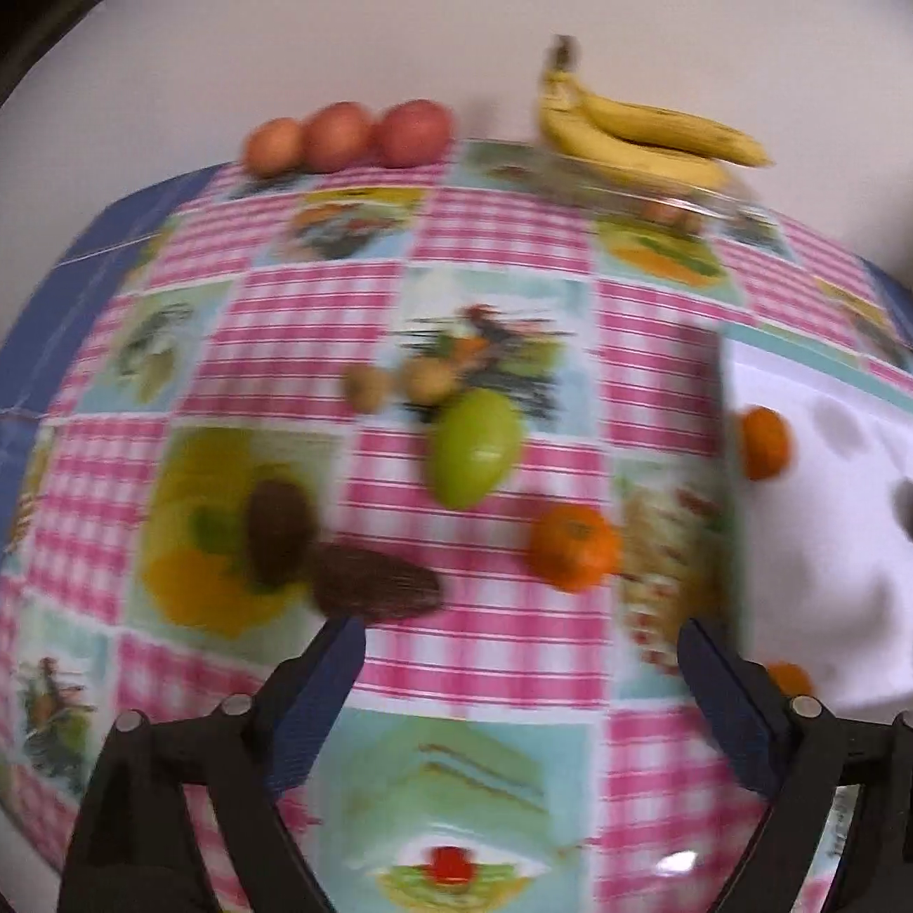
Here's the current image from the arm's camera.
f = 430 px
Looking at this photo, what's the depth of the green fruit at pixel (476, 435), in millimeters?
170 millimeters

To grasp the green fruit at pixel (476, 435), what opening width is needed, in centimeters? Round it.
5 centimeters

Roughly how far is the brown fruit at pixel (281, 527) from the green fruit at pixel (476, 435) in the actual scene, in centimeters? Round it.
9 centimeters

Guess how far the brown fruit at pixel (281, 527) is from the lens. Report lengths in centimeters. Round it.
15 centimeters

